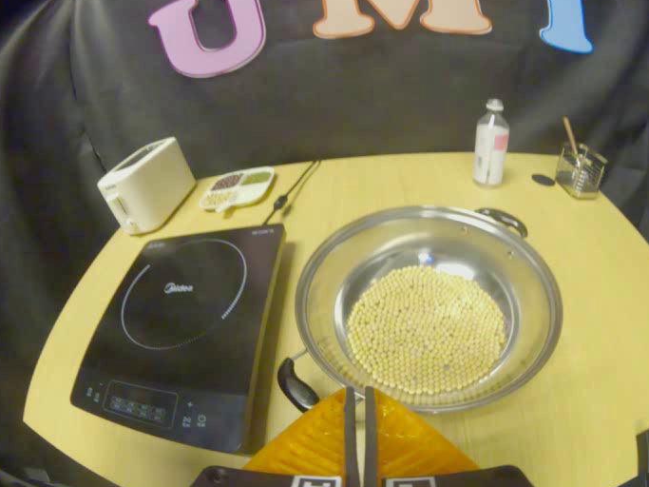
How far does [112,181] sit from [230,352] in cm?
47.7

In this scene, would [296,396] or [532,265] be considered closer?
[296,396]

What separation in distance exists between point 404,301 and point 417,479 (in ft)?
1.03

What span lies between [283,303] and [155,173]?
44.4 cm

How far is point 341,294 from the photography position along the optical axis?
0.36 meters

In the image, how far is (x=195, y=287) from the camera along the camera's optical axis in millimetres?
368

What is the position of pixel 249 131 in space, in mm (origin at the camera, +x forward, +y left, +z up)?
(667, 182, 299)

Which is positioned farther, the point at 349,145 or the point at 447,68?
the point at 349,145

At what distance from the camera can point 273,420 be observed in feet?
0.86

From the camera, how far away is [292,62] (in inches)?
21.11

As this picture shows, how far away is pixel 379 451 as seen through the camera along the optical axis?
83 millimetres

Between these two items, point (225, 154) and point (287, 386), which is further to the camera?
point (225, 154)

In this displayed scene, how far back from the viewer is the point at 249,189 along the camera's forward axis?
25.01 inches

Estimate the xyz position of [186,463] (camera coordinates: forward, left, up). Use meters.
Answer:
(0.223, 0.162, -0.261)

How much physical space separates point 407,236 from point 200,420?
34.0cm

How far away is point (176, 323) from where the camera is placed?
1.061 feet

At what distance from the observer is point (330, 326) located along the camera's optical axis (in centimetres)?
32.3

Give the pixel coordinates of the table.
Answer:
(633,335)
